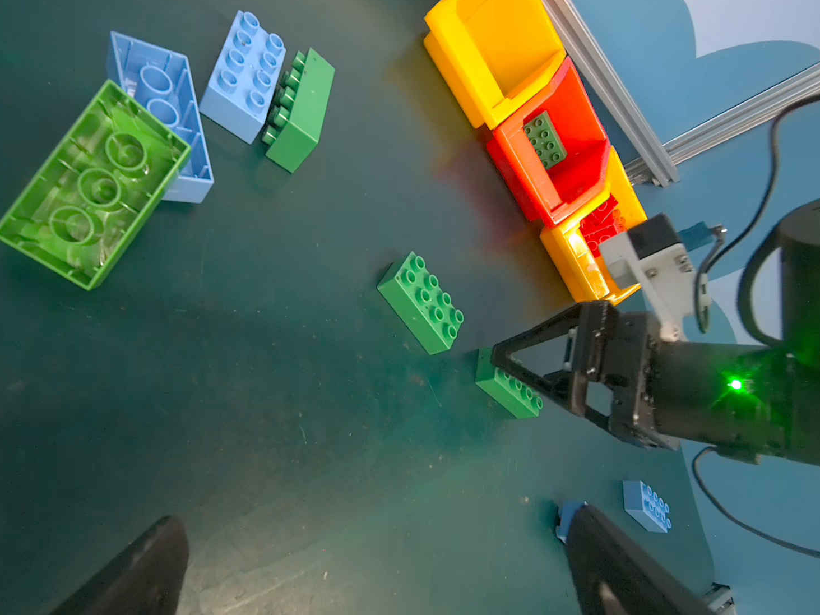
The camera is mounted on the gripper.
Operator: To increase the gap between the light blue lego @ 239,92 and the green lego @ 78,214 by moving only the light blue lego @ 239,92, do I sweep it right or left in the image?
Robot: right
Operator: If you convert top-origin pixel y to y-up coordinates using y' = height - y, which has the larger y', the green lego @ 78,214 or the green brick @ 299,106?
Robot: the green brick
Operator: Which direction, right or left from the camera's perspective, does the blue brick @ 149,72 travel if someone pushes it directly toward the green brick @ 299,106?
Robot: right
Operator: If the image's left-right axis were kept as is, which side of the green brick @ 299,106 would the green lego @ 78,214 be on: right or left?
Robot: left
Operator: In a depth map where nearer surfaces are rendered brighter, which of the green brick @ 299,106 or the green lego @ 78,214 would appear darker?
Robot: the green brick
